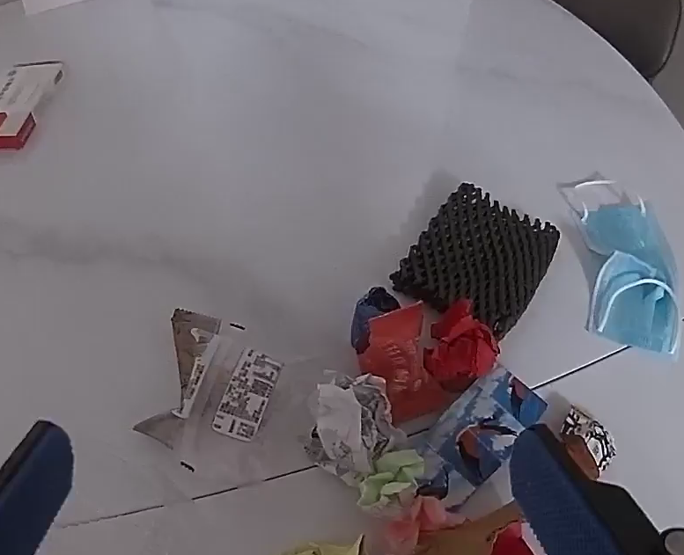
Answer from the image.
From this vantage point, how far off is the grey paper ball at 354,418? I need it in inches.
11.1 inches
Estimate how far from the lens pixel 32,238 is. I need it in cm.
39.5 centimetres
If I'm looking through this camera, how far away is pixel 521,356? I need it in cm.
37.2 centimetres
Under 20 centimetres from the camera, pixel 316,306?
Nope
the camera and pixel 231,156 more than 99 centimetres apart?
Nope
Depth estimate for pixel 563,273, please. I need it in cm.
41.9 centimetres
